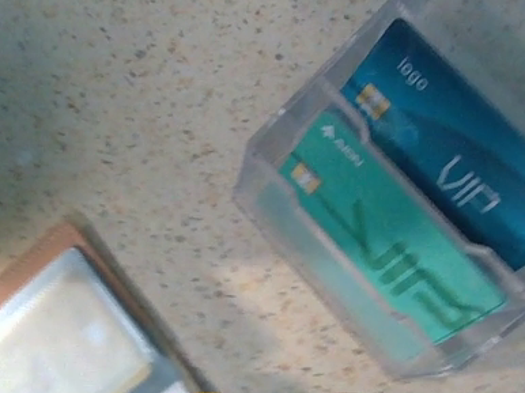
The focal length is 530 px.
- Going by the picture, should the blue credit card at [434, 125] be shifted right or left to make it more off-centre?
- Right
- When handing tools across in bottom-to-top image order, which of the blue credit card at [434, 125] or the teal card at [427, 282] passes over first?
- The teal card
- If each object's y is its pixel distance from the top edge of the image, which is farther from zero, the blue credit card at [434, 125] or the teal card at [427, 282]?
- The teal card
